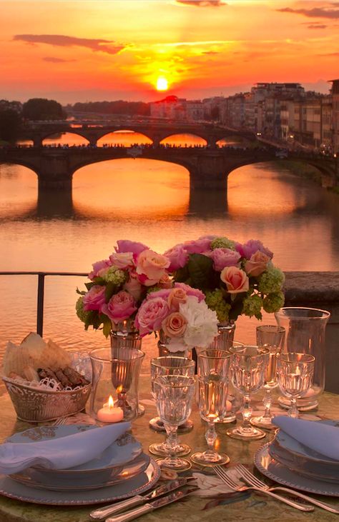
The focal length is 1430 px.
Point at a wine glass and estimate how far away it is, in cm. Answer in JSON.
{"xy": [212, 400], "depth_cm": 250.2}
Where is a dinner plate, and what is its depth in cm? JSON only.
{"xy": [81, 480], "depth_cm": 241.2}
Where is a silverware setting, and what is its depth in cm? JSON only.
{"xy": [244, 488], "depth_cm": 241.3}
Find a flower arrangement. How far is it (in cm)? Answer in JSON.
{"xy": [229, 275], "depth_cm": 283.5}
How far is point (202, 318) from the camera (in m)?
2.679
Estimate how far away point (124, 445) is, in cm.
253.0
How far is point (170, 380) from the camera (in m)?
2.474
